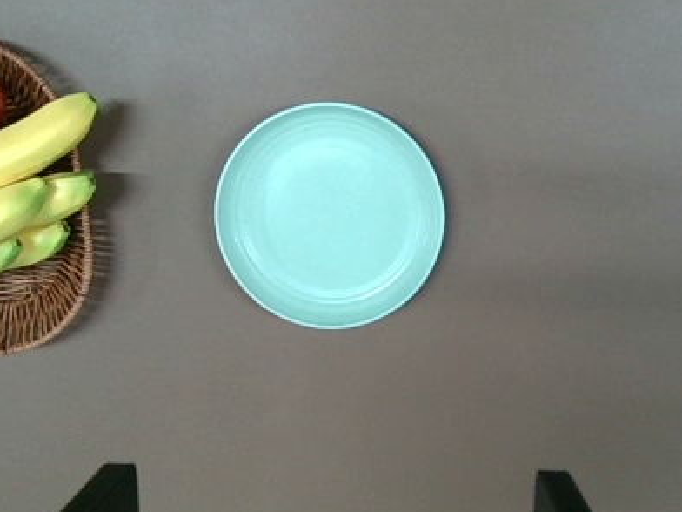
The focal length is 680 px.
### Is the surface at x=383, y=82 nearer to the camera than the surface at x=465, y=491, or the other way round? Answer in a sentence.
It's the surface at x=383, y=82.

### Guess how far the plate seen at x=331, y=213 is from the lens. Tell me briefly.
60.4 centimeters from the camera.

### How far is the surface at x=401, y=317 from me, looking through this camera? Tell me briefly.
62.7 centimeters, roughly.

